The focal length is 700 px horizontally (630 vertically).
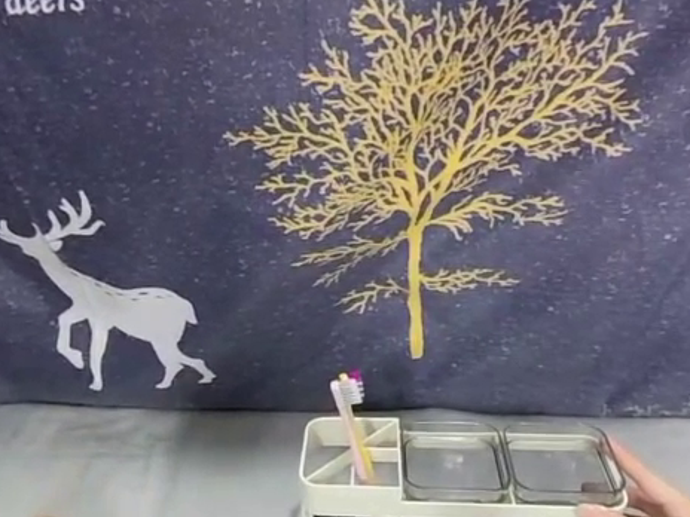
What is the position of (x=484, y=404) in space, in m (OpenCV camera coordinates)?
(0.136, 0.161, 0.685)

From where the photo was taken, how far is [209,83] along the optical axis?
0.443m

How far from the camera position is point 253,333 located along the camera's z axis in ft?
1.942

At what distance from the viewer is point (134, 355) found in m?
0.630

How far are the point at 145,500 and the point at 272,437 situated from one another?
137mm

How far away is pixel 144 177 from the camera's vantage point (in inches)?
19.38

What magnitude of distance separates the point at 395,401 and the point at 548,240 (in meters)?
0.243

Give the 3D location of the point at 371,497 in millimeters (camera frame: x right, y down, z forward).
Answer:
(18, 186, 477)

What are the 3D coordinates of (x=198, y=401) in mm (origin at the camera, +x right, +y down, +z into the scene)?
(-147, 159, 678)

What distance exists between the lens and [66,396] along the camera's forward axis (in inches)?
26.50

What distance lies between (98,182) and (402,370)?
1.098 feet

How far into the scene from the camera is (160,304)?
0.583 metres

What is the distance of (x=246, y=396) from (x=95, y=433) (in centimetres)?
15.7

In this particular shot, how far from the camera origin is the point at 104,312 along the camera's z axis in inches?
24.18

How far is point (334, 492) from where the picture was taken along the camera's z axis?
475mm

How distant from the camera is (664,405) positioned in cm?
67.9
